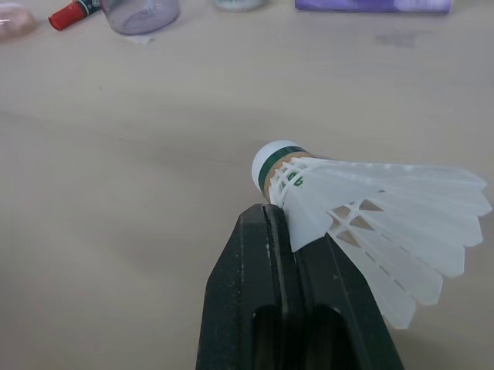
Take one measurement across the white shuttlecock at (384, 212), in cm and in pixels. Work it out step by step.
True span ~ 7.5 cm
Edges: (289, 141), (463, 271)
Apparent span = sqrt((463 - 289)**2 + (271 - 141)**2) = 217 px
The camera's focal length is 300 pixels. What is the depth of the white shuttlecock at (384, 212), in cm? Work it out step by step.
Depth = focal length * true span / apparent span = 300 * 7.5 / 217 = 10.4 cm
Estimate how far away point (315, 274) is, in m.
0.061
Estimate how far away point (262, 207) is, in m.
0.090
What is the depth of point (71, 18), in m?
0.317
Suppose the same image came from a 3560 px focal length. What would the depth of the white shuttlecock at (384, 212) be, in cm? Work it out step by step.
Depth = focal length * true span / apparent span = 3560 * 7.5 / 217 = 123.0 cm
